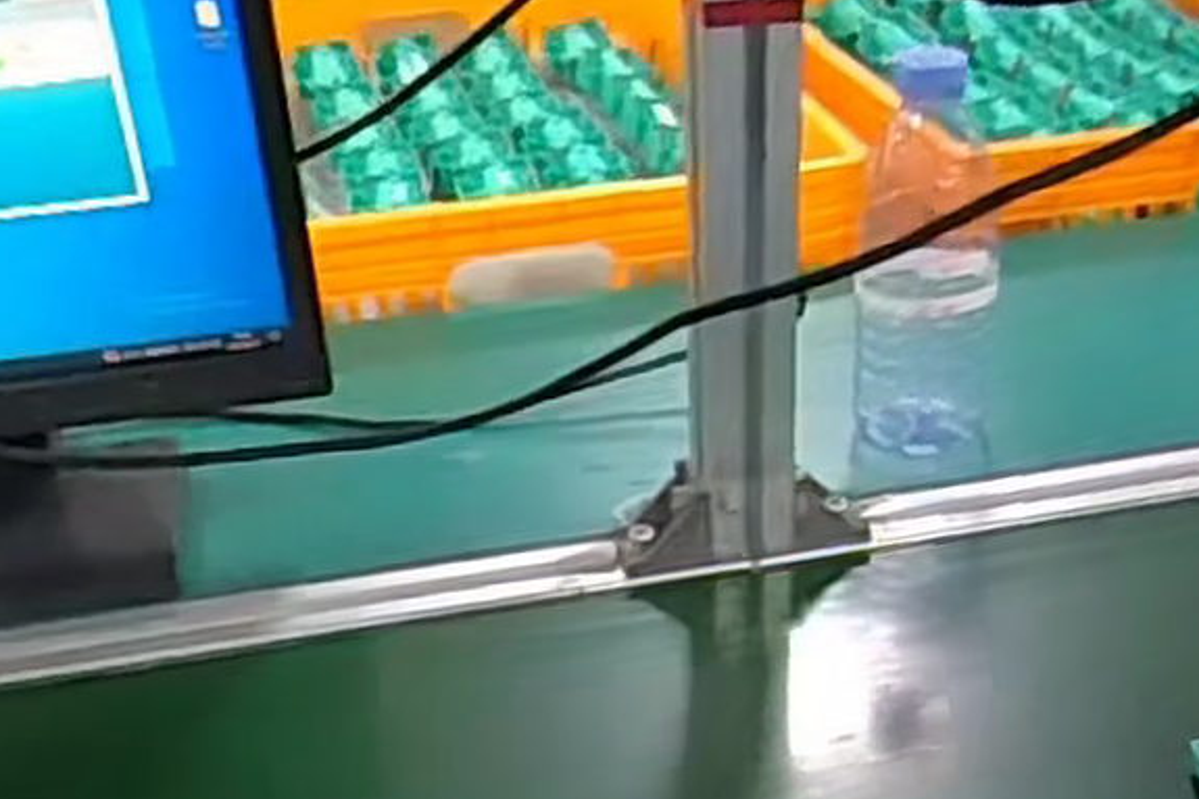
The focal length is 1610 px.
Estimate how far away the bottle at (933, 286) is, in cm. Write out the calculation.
Opposite edges: (939, 42), (919, 481)
True size ~ 21.9 cm
Apparent size = sqrt((939 - 919)**2 + (481 - 42)**2) = 439 px
Depth = focal length * true size / apparent size = 1610 * 21.9 / 439 = 80.3 cm
